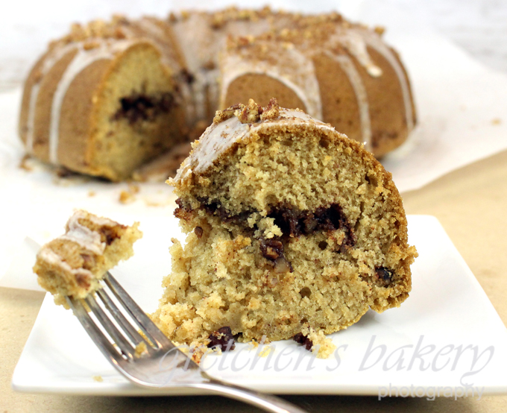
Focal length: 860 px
Q: gripper aperture needed for the slice of cake located at (282, 231)?
A: roughly 0.084 meters
Q: Estimate the distance from the camera to the slice of cake located at (282, 231).
A: Looks like 0.297 meters.
Q: How big is the bite-size cake piece on fork along its longest side?
A: I'd say 0.036 meters.
